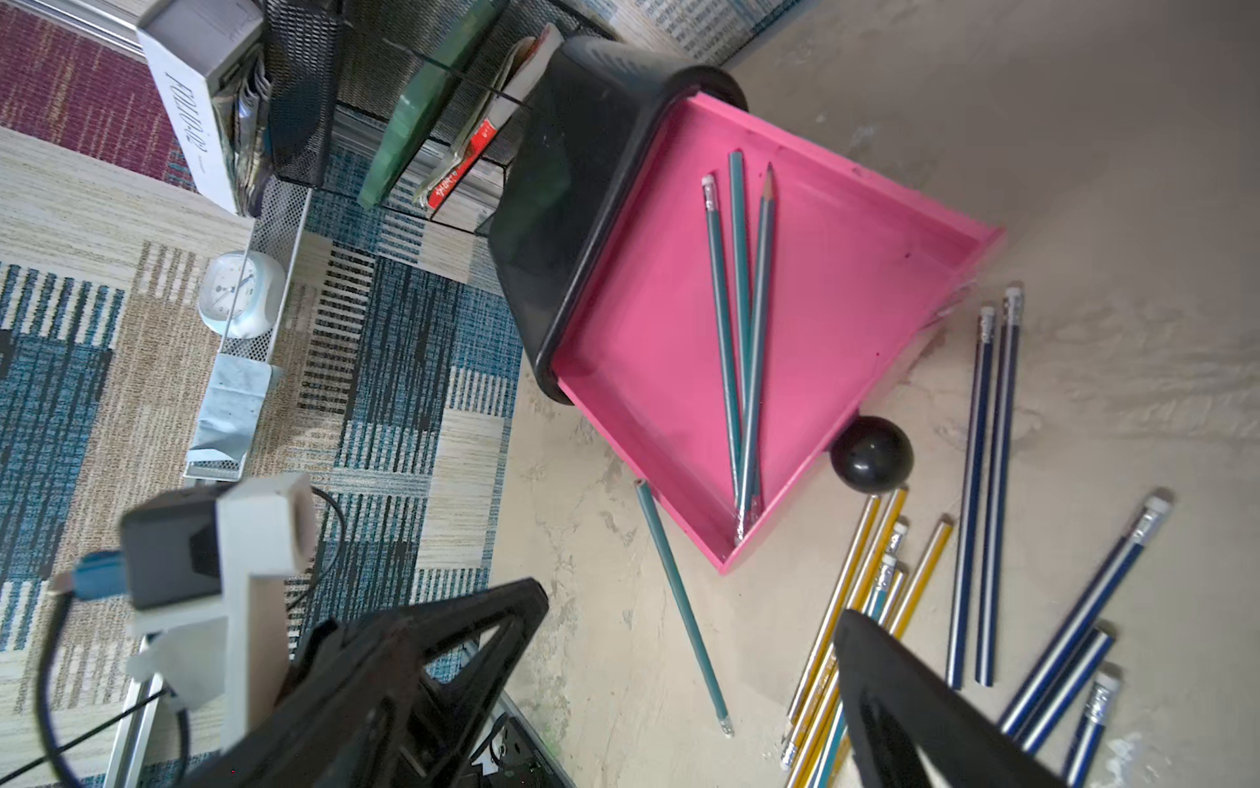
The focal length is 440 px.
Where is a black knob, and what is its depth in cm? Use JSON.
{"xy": [873, 455], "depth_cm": 18.0}
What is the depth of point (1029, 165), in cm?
24.4
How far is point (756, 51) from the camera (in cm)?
43.6
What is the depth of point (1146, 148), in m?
0.209
